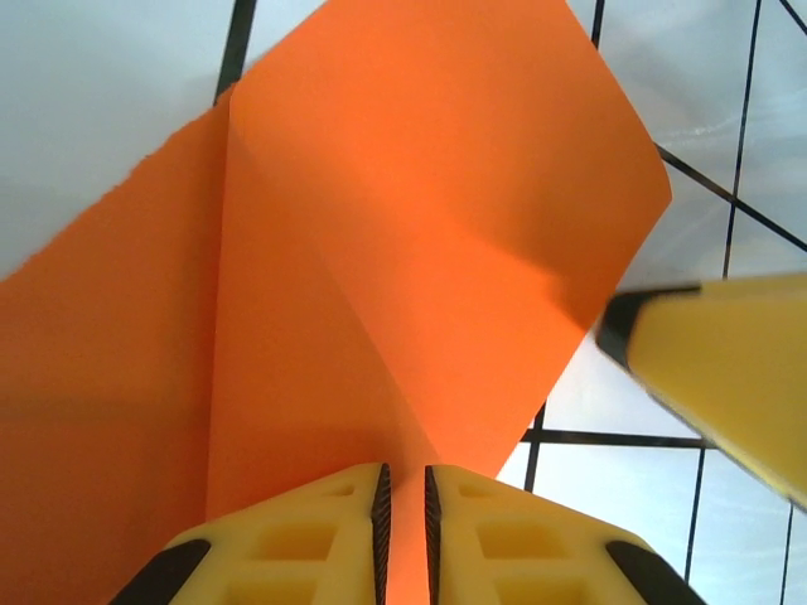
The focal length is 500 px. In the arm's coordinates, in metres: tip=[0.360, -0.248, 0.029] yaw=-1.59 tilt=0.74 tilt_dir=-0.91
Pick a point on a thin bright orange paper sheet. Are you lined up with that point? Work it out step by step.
Thin bright orange paper sheet: pixel (421, 195)
Going straight down, the gripper lands at: (361, 462)
Gap right in the image ≈ 0.015 m
Gap up in the image ≈ 0.059 m
Image right, in the arm's axes = (cos(yaw), sin(yaw)) = (cos(-1.59), sin(-1.59)) = (-0.019, -1.000)
Image up, in the arm's axes = (-sin(yaw), cos(yaw)) = (1.000, -0.019)
Move = gap right × image right + gap up × image up = 0.015 × (-0.019, -1.000) + 0.059 × (1.000, -0.019) = (0.059, -0.016) m
Goal = tip + move = (0.360, -0.248) + (0.059, -0.016) = (0.419, -0.264) m
Distance to move = √(0.059² + (-0.016)²) = 0.061 m
Lined up (within 0.02 m)? 0.061 ≥ 0.02, so no
